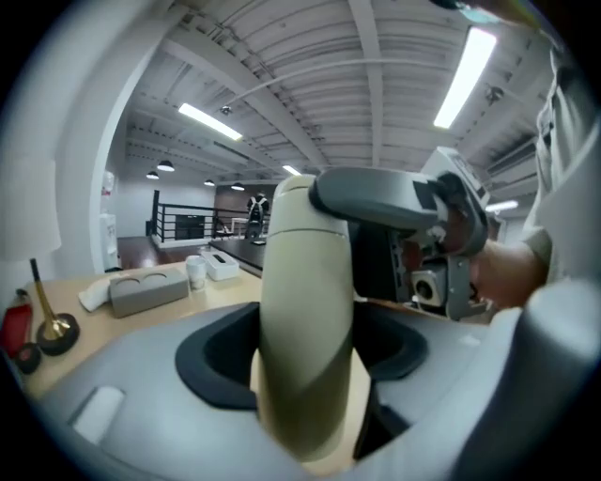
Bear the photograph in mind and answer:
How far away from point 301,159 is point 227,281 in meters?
4.623

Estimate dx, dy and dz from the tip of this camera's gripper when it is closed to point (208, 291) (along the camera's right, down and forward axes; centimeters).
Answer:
(-35.3, 16.1, 33.5)

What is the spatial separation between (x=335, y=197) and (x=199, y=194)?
6813 millimetres

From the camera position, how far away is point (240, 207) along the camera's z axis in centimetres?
535.3

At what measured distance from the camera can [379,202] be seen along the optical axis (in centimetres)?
7.9

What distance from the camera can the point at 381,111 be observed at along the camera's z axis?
1.421 m

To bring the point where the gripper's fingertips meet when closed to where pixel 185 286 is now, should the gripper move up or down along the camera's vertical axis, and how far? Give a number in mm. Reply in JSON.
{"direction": "down", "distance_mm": 119}

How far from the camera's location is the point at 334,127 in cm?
241.9

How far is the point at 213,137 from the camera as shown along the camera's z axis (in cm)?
278.6

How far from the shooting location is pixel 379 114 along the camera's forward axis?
57.78 inches

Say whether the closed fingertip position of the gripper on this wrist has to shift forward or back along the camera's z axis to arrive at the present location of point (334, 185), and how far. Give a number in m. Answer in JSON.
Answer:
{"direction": "back", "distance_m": 0.028}

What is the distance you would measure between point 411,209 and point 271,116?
8.585ft

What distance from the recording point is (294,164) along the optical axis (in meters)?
4.587

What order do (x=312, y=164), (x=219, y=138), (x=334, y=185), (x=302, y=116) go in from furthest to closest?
(x=312, y=164) > (x=219, y=138) > (x=302, y=116) > (x=334, y=185)

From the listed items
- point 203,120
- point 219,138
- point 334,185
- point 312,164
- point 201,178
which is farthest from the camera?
point 201,178

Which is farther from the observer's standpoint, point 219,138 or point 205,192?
point 205,192

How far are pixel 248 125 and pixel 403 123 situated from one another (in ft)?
10.242

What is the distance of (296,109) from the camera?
2.042 metres

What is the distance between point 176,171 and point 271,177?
147.73 inches

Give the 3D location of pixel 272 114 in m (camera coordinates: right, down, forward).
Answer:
(-0.458, -1.861, 1.785)

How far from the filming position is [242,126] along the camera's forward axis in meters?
2.649

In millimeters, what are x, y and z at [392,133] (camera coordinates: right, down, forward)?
(1739, -1919, 2098)

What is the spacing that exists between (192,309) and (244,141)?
438.4 cm

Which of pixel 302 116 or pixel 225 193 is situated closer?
pixel 302 116

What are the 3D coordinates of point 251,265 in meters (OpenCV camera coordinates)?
(-0.308, 0.191, 0.812)

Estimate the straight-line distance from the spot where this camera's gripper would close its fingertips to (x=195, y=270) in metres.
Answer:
0.480
